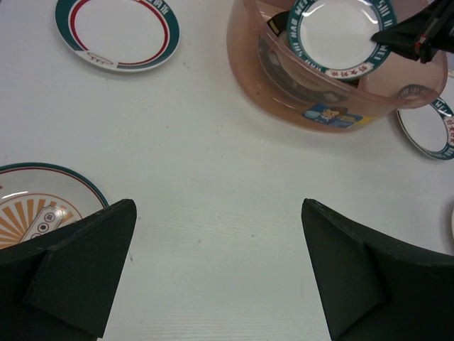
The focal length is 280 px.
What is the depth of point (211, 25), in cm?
54.4
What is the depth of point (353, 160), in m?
0.543
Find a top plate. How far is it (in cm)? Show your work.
Position in the image: (130, 35)
Edge pixels: (62, 35), (179, 35)
Size in pixels = 179 − 62 = 117 px
Physical size ≈ 18.5 cm
Distance from the camera = focal length × physical size ÷ size in pixels = 280 × 18.5 ÷ 117 = 44.3 cm
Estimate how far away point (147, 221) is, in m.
0.385
